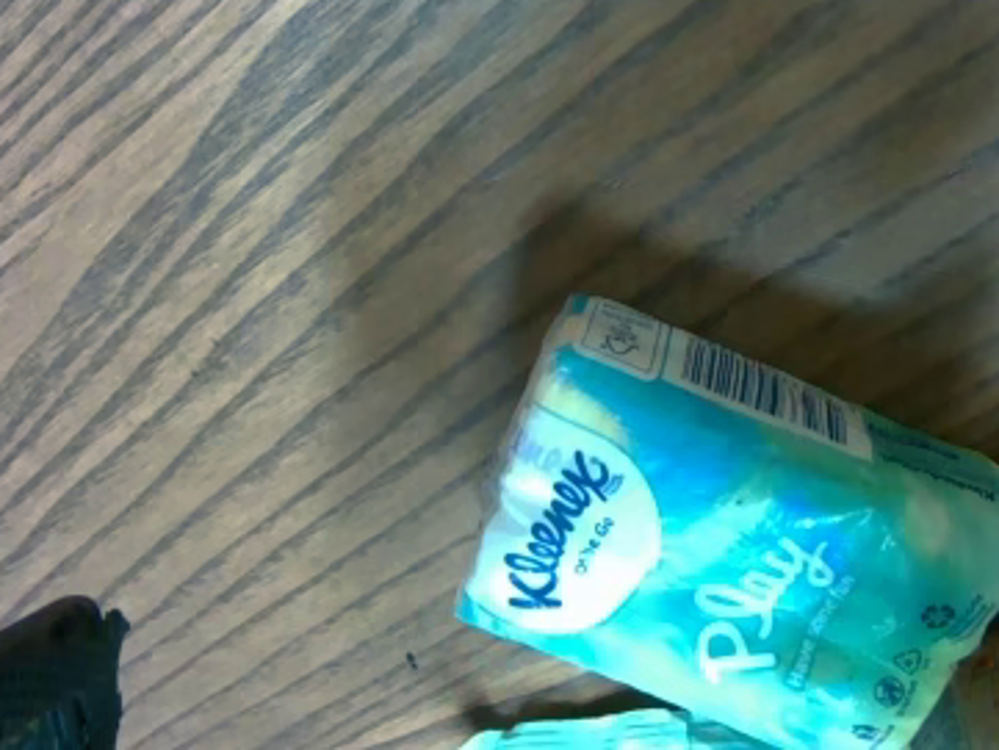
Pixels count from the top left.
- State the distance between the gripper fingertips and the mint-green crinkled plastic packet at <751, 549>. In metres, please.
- 0.040 m
